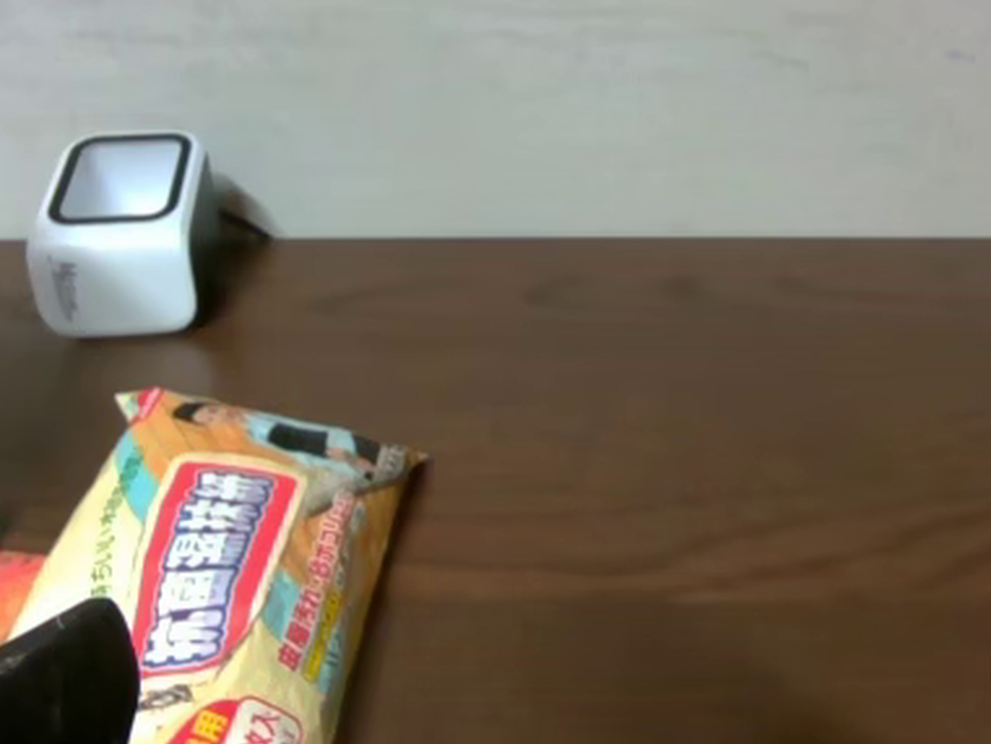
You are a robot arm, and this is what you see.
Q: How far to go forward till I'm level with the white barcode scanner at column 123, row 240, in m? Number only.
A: 0.373
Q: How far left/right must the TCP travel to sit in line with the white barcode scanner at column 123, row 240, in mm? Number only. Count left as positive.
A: 237
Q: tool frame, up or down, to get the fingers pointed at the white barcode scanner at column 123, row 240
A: down
